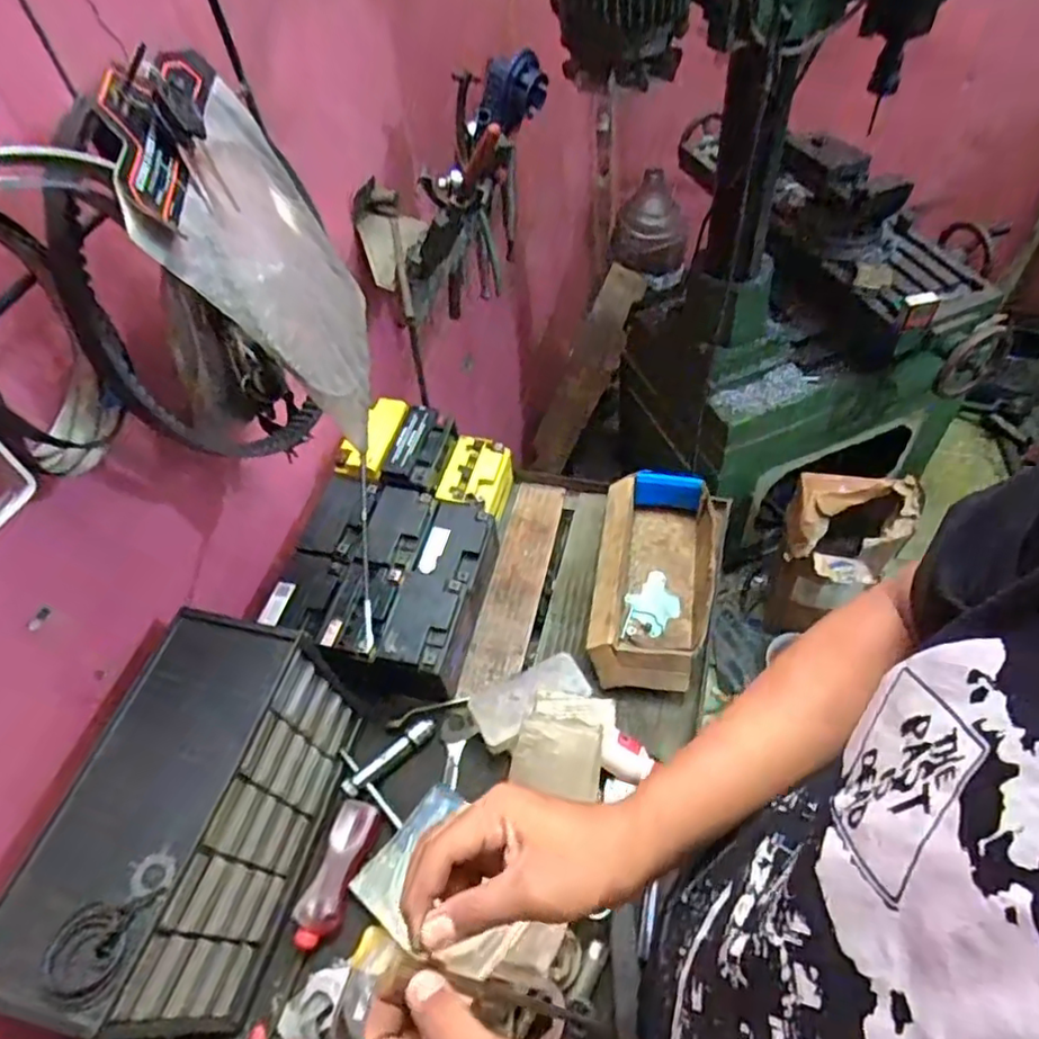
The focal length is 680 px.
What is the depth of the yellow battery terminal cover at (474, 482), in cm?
89.8
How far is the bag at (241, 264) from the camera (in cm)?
50.8
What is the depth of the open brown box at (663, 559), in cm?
83.8
